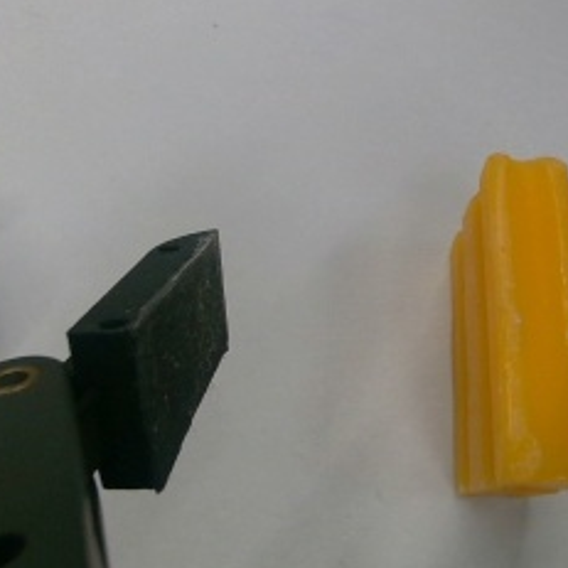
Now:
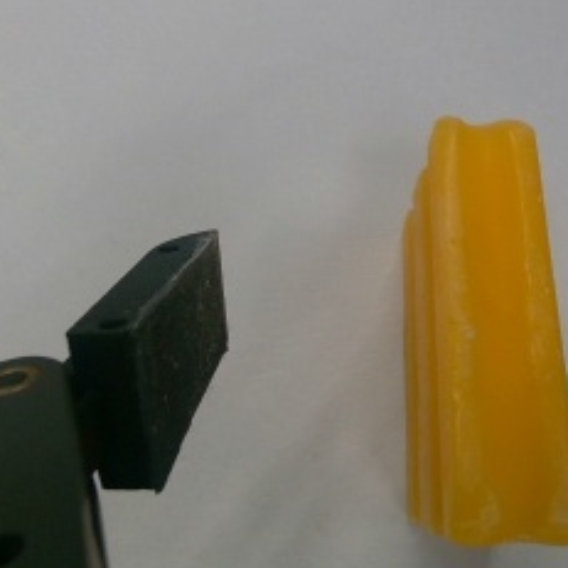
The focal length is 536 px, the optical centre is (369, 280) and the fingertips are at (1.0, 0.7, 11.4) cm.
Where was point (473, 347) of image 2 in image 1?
[520, 330]
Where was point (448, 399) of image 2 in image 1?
[500, 370]
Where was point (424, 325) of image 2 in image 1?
[474, 321]
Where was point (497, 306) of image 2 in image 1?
[539, 299]
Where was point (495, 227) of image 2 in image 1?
[537, 239]
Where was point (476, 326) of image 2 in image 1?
[522, 314]
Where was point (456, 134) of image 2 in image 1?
[504, 166]
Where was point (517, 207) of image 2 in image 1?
[554, 224]
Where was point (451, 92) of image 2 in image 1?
[495, 137]
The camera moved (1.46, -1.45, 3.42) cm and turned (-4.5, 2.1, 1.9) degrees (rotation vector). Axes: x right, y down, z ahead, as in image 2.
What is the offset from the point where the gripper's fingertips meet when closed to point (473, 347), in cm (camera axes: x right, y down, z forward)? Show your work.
In image 1: (520, 330)
Lens distortion: small
Without the rotation = (520, 330) rotated by (4.5, -2.1, -1.9) degrees = (499, 283)
Shift in y = 283 - 347 = -64 px
Pixels from centre = 283 - 280 = 3 px
Depth = (focal length · move down - pixels from centre · move ahead) / shift = (536 · (-1.45) - 3 · 3.42) / (-64) = (-777.2 - 10.26) / (-64) = -787.46 / (-64) = 12.3 cm
Right of the camera = (x - centre x) · depth / focal length = (473 - 369) · 12.3 / 536 = 2.4 cm
Down from the camera = (y - centre y) · depth / focal length = (347 - 280) · 12.3 / 536 = 1.5 cm
From the fingertips = (right, down, depth) - fingertips = (2.4, 1.5, 12.3) - (1.0, 0.7, 11.4) = (1.4, 0.8, 0.9) cm
Between the fingers? maybe
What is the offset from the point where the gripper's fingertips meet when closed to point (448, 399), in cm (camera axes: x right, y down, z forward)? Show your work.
In image 1: (500, 370)
Lens distortion: small
Without the rotation = (500, 370) rotated by (4.5, -2.1, -1.9) degrees = (480, 323)
Shift in y = 323 - 399 = -76 px
Pixels from centre = 323 - 280 = 43 px
Depth = (focal length · move down - pixels from centre · move ahead) / shift = (536 · (-1.45) - 43 · 3.42) / (-76) = (-777.2 - 147.06) / (-76) = -924.26 / (-76) = 12.2 cm
Right of the camera = (x - centre x) · depth / focal length = (448 - 369) · 12.2 / 536 = 1.8 cm
Down from the camera = (y - centre y) · depth / focal length = (399 - 280) · 12.2 / 536 = 2.7 cm
From the fingertips = (right, down, depth) - fingertips = (1.8, 2.7, 12.2) - (1.0, 0.7, 11.4) = (0.8, 2.0, 0.8) cm
Between the fingers? no
